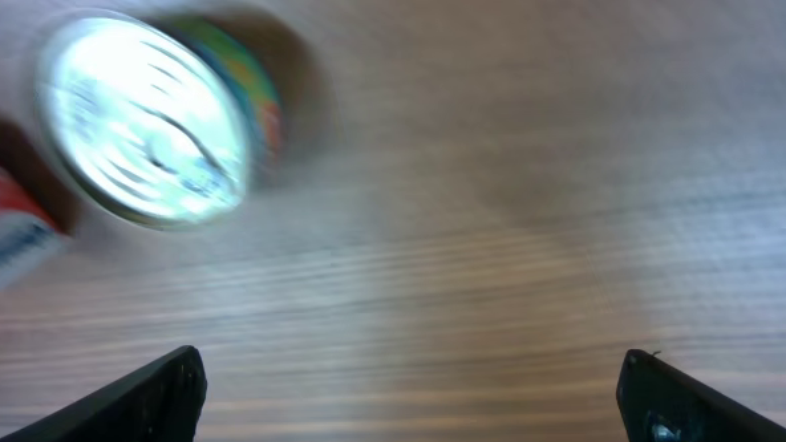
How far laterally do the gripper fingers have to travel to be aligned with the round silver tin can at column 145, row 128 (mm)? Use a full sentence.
The left-right offset of the round silver tin can at column 145, row 128 with respect to the end effector is 91 mm left.
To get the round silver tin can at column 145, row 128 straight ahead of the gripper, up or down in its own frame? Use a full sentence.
In the gripper frame, the vertical direction toward the round silver tin can at column 145, row 128 is up.
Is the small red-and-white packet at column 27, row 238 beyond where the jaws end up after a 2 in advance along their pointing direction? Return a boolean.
True
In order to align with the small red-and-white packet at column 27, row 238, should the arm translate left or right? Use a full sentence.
Measured against the claw, the small red-and-white packet at column 27, row 238 lies left.
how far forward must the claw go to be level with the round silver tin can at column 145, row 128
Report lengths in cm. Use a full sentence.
The forward offset of the round silver tin can at column 145, row 128 from the gripper's fingertips along the gripper's pointing direction is 7.1 cm.
